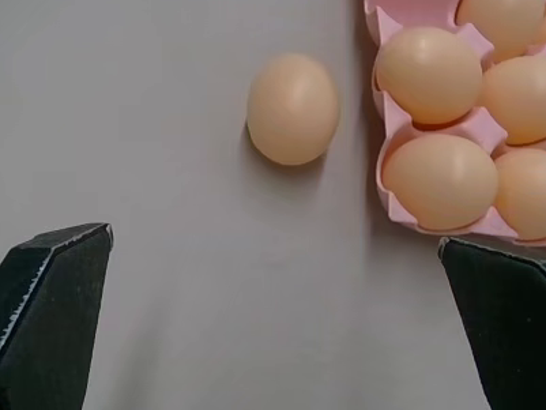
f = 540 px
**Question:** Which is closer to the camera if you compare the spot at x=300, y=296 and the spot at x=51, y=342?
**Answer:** The spot at x=51, y=342

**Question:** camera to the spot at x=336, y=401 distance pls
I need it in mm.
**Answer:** Around 200 millimetres

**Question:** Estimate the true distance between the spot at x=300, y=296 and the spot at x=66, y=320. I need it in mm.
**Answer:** Around 146 millimetres

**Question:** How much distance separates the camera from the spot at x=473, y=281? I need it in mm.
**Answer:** Around 94 millimetres

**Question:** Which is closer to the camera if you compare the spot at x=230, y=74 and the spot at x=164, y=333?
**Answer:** The spot at x=164, y=333

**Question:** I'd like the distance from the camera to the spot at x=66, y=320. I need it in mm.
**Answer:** Around 74 millimetres

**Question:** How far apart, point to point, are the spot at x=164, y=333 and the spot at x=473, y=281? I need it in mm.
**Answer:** Around 127 millimetres

